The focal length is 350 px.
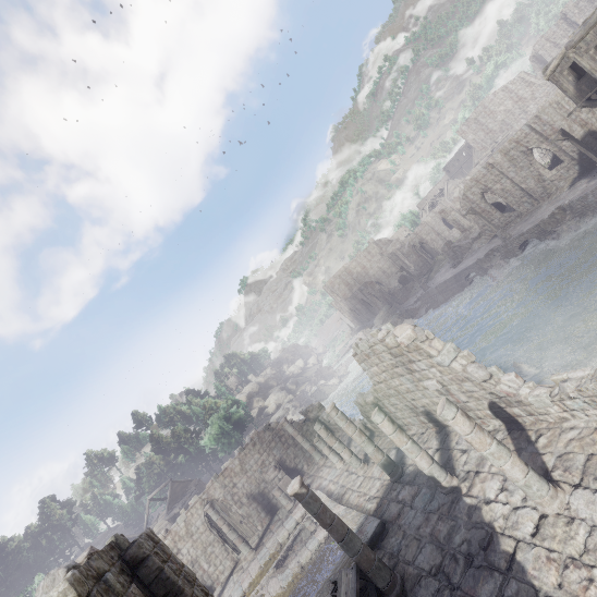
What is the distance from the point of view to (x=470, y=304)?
36.6m

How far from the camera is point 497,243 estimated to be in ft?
123

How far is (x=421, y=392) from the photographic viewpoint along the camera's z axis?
14312mm

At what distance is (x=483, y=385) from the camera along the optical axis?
11415 mm

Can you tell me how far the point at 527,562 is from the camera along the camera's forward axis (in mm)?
8118

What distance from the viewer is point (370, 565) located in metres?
10.2

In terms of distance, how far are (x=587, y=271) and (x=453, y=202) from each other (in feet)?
103

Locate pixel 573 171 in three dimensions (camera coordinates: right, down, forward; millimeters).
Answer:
(24356, -11325, 32205)

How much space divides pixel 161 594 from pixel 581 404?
1054 cm

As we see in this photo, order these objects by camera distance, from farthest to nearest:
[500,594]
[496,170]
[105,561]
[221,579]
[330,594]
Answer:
1. [496,170]
2. [221,579]
3. [330,594]
4. [500,594]
5. [105,561]

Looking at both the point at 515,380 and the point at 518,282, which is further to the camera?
the point at 518,282

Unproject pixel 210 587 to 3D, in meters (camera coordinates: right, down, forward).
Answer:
(-5.63, 18.32, 22.23)

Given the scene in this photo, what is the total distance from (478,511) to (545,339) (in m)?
14.9

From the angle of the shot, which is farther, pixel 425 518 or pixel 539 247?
pixel 539 247

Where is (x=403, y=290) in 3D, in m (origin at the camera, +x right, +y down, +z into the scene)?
(17.68, -1.43, 60.42)

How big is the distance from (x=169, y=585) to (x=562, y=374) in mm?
10556

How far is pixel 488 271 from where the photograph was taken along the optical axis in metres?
37.6

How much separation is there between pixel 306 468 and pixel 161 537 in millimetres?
10534

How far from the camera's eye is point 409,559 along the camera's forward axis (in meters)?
10.9

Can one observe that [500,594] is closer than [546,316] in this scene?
Yes

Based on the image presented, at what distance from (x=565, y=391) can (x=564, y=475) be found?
6.66 ft

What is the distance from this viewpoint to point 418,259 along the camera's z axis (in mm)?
61814

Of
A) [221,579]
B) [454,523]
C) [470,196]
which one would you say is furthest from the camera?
[470,196]
